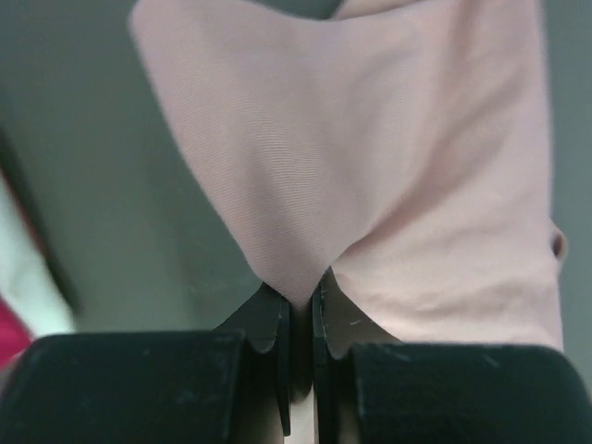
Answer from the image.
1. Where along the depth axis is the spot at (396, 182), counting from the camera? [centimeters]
About 18.9 centimeters.
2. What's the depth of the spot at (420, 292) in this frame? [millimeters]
About 203 millimeters.
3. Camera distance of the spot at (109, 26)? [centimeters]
About 19.0 centimeters.
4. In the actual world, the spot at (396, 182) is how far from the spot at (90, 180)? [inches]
About 7.0 inches.
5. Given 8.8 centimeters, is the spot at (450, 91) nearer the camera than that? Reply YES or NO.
NO.
